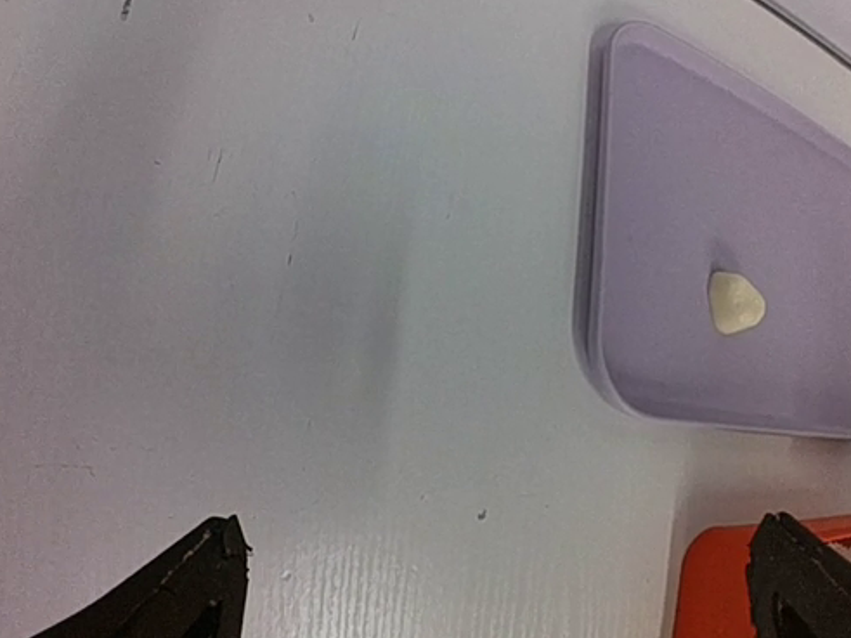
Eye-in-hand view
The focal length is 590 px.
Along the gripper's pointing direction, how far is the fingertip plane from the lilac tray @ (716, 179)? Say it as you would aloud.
Two hundred fifty millimetres.
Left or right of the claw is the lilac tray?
Right.
